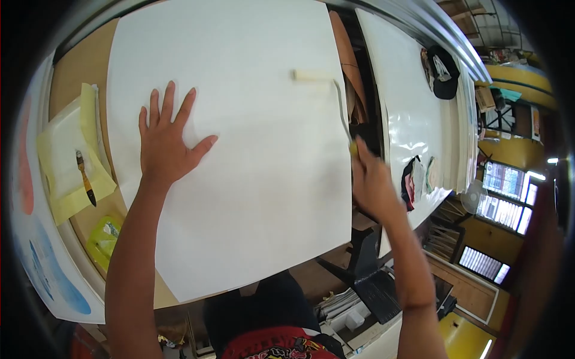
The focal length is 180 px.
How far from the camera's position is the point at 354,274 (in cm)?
109.3

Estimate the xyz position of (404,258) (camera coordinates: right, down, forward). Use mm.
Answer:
(193, 119, 251)

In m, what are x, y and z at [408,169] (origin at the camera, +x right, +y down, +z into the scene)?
(0.385, -0.062, 0.506)

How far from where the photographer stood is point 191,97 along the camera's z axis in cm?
25.8

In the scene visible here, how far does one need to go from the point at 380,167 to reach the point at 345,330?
6.202 feet

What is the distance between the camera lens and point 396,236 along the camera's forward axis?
261 mm

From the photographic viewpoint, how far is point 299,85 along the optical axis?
33.6 centimetres

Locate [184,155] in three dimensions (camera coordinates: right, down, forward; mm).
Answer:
(-173, -55, 259)

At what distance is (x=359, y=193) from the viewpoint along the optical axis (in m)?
0.312

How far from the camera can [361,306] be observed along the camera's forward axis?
5.049 feet

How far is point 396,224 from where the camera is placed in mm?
262

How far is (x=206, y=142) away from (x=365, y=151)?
28.7cm

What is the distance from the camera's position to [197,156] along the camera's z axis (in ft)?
0.913

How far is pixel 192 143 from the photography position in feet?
0.944

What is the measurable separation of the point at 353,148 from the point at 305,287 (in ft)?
4.432
